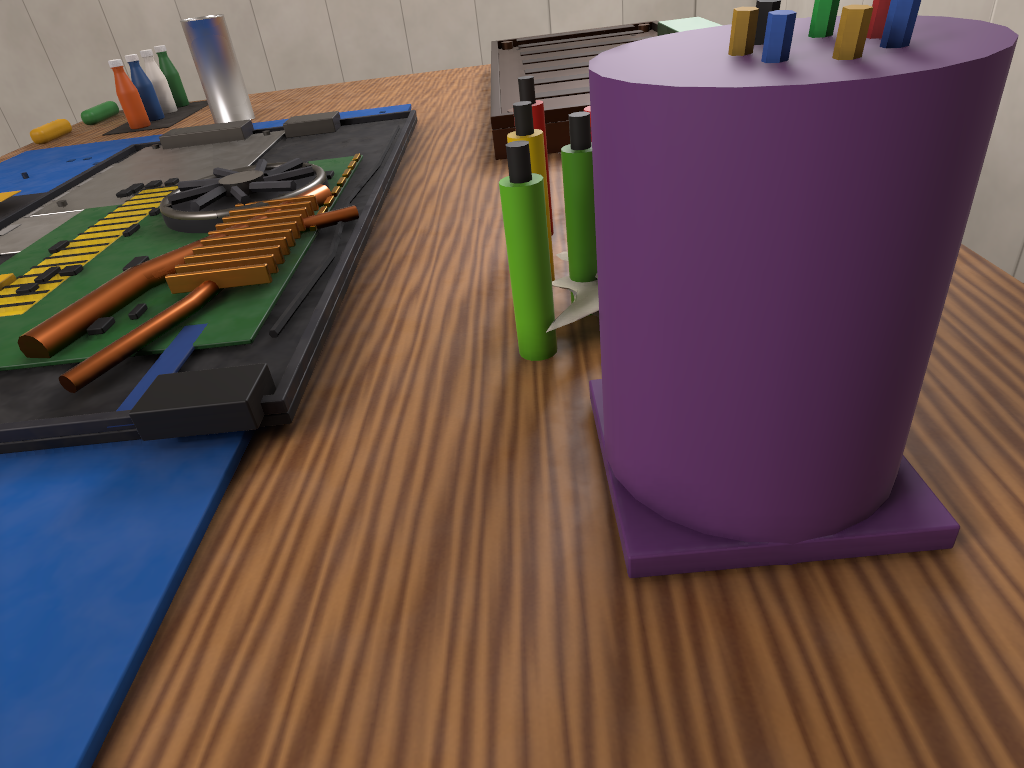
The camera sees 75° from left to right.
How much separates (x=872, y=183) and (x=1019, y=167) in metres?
1.51

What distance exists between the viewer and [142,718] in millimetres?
376

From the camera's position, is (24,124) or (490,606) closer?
(490,606)

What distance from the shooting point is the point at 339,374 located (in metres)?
0.67

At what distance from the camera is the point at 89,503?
52.1cm

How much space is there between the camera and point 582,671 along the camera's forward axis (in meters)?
0.37

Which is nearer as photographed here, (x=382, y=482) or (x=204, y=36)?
(x=382, y=482)

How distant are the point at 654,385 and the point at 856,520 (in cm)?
15.5

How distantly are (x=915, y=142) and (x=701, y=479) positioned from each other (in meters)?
0.20

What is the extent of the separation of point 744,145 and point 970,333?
0.45 meters

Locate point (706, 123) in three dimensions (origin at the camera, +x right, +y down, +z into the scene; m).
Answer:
(0.084, -0.112, 0.288)

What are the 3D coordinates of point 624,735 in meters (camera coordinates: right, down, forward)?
(0.057, 0.178, 0.339)

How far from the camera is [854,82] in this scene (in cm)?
26.2

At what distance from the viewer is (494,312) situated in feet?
2.43

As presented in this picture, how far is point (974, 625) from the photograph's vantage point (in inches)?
14.48

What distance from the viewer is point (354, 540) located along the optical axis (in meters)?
0.47

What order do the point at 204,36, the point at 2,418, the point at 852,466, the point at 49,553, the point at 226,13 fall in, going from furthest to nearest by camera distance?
the point at 226,13 → the point at 204,36 → the point at 2,418 → the point at 49,553 → the point at 852,466

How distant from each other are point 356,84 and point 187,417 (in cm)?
196.0

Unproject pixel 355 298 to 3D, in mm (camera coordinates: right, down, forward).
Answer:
(-190, -104, 812)

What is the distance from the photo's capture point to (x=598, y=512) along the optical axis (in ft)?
1.54

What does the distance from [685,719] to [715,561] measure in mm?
100

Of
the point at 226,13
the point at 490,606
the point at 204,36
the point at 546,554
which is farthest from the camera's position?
the point at 226,13

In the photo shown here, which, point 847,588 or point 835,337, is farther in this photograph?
point 847,588
